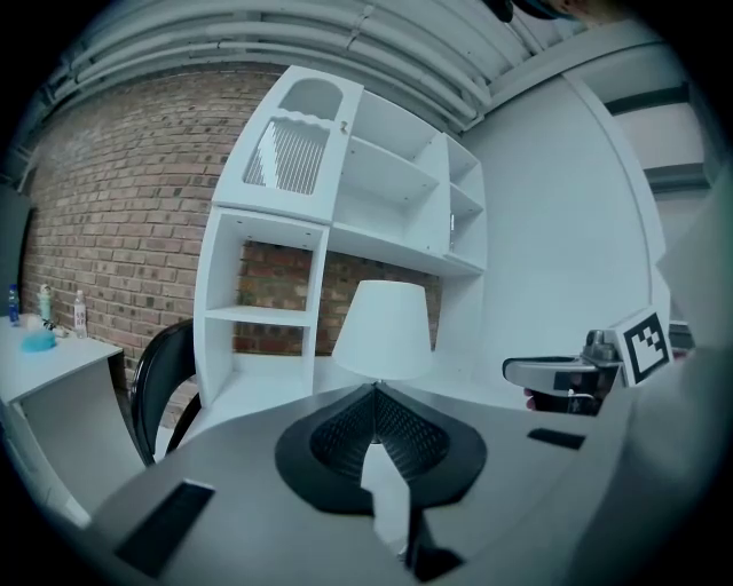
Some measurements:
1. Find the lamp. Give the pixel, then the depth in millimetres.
<388, 331>, 286 mm
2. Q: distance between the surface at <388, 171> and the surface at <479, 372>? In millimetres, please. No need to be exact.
1199 mm
